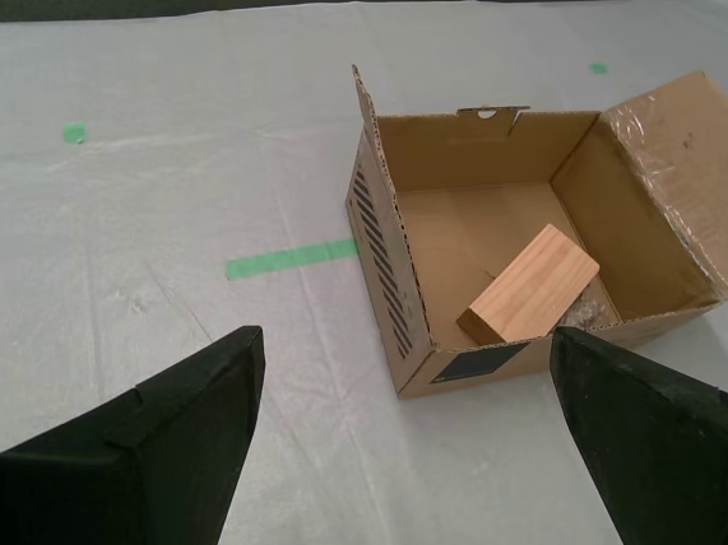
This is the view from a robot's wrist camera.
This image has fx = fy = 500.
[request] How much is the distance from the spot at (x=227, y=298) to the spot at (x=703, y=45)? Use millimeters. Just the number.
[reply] 801
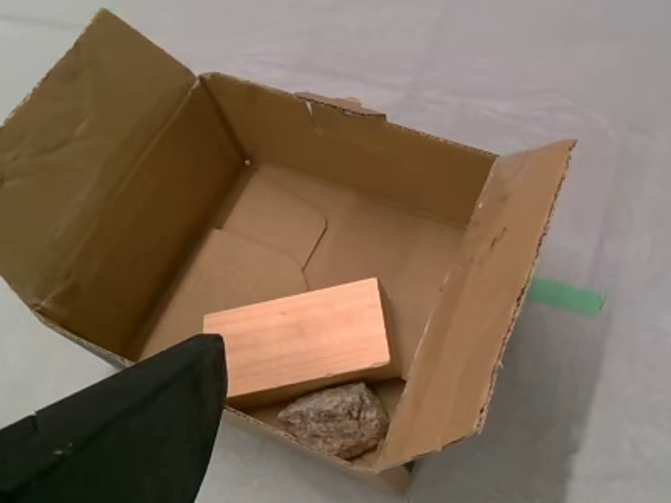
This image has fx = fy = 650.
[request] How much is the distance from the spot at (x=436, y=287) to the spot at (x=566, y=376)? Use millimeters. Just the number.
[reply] 108
